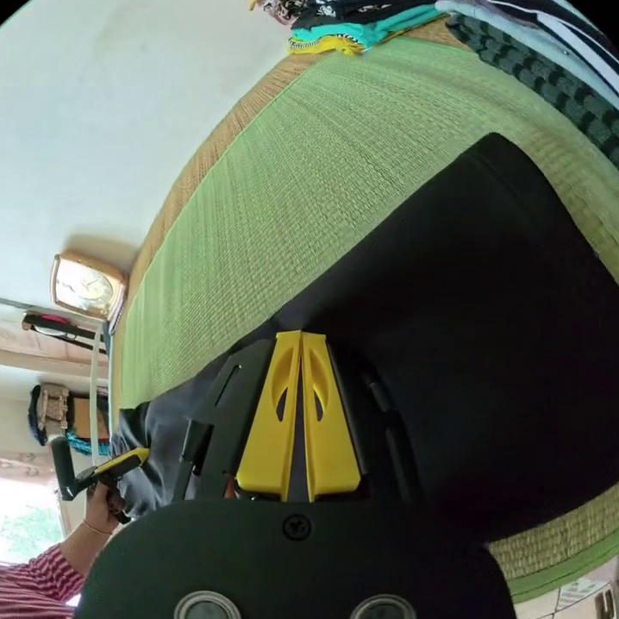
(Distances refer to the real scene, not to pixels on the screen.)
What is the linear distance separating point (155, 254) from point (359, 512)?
2.748 feet

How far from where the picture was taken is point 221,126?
1.999 feet

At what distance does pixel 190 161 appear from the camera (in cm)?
69.2

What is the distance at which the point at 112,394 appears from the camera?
858 mm

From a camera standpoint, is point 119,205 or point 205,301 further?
point 119,205

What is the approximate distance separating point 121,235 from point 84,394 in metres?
2.190

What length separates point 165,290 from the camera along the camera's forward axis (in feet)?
1.744

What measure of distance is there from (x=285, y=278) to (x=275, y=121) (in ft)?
1.200

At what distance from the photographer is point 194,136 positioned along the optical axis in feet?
2.125

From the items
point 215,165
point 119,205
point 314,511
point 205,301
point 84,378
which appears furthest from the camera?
point 84,378

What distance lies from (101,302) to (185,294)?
979 mm

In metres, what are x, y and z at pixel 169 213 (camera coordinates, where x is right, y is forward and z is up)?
(-0.448, 0.688, 0.323)

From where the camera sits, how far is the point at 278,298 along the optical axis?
0.818 ft

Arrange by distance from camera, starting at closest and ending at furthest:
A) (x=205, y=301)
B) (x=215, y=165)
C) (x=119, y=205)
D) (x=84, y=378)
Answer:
1. (x=205, y=301)
2. (x=215, y=165)
3. (x=119, y=205)
4. (x=84, y=378)

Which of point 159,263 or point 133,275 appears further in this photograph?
point 133,275

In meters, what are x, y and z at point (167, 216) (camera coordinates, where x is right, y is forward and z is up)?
(-0.453, 0.687, 0.312)

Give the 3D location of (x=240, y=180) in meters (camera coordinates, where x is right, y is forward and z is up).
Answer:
(-0.123, 0.405, 0.238)

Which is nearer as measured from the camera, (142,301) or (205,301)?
(205,301)

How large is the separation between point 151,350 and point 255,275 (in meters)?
0.424

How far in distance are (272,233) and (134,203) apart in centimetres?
82.8

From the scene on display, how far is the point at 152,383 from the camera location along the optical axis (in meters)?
0.481

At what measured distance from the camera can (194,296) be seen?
1.325 ft

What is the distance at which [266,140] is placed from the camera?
0.389 meters
